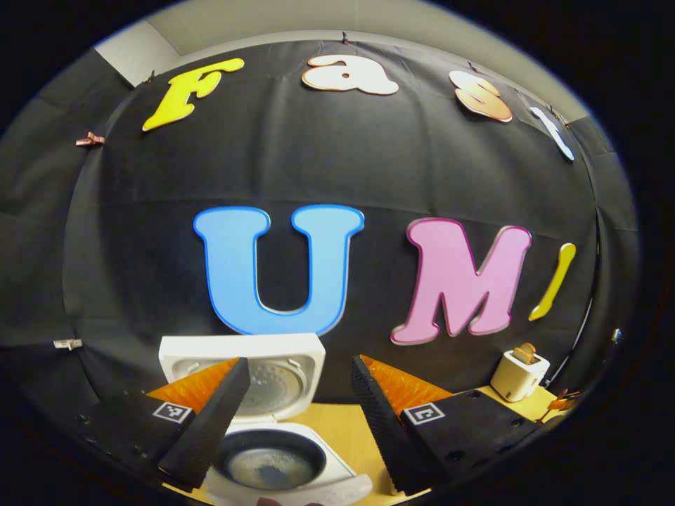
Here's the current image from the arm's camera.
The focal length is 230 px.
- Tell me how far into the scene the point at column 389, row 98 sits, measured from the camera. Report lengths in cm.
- Close to 38.6 centimeters.
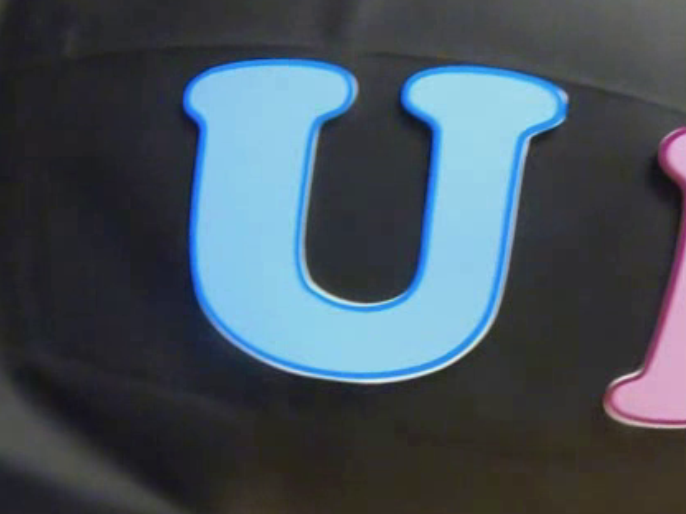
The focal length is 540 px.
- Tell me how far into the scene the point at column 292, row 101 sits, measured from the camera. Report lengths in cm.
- Close to 44.0 centimeters.
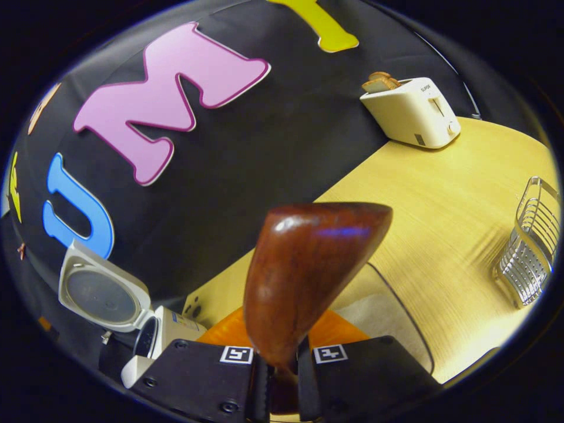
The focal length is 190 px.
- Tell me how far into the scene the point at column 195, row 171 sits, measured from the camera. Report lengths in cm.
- Close to 35.1 centimeters.
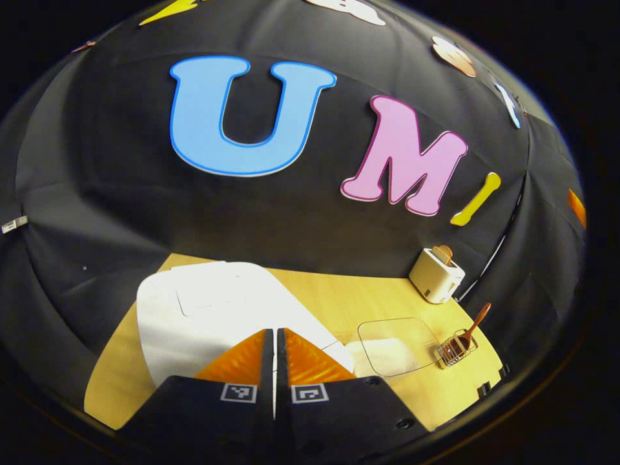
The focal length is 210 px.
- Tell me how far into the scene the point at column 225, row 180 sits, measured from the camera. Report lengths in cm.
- Close to 40.1 centimeters.
